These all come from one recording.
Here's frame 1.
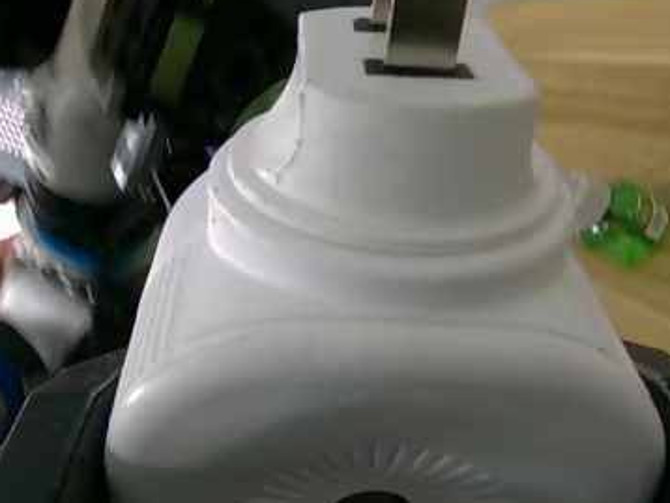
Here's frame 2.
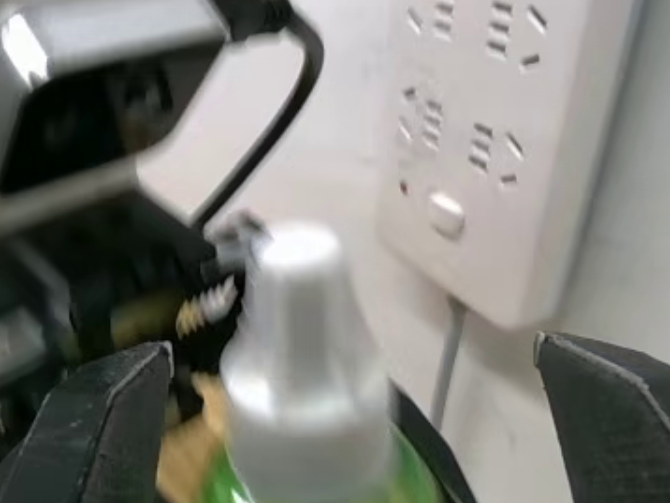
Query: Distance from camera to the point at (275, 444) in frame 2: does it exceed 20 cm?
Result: no
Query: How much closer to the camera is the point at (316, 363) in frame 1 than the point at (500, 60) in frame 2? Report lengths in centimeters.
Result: 20.9
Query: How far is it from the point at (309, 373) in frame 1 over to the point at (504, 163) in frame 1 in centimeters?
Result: 2.6
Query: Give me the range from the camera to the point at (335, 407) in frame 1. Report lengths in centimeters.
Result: 6.4
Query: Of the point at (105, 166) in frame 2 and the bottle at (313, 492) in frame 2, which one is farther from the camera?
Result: point at (105, 166) in frame 2
